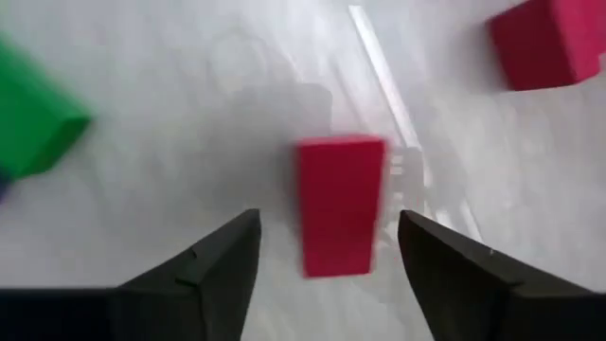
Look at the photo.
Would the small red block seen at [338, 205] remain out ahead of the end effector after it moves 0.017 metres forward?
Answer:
no
